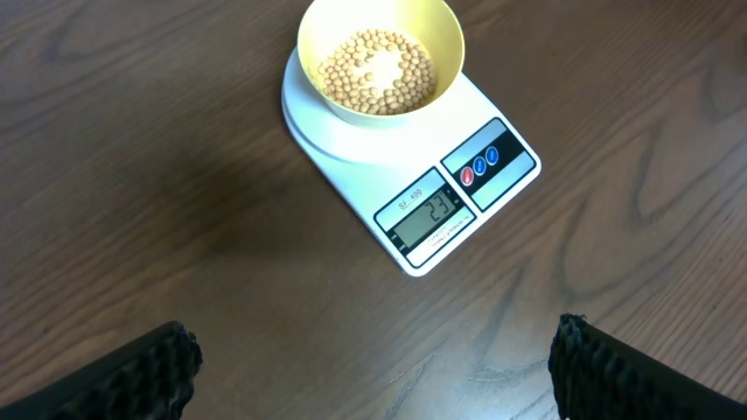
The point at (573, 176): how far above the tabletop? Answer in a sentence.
It's 0.0 cm up.
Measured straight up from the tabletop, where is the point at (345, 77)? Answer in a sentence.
It's 4.9 cm up.
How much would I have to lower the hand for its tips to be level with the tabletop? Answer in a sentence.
The tips are 21.1 cm up.
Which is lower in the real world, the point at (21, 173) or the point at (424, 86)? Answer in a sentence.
It's the point at (21, 173).
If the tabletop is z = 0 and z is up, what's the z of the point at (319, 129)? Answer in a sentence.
Its height is 3.7 cm.
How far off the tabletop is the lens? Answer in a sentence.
The camera is at 31.2 cm.
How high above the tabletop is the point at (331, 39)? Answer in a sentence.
Its height is 5.1 cm.
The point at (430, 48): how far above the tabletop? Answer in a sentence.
Its height is 5.1 cm.
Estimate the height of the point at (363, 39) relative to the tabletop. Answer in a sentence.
It's 4.9 cm up.
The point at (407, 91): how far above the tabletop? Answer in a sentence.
Its height is 5.1 cm.
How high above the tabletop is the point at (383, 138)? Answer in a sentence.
Its height is 3.7 cm.
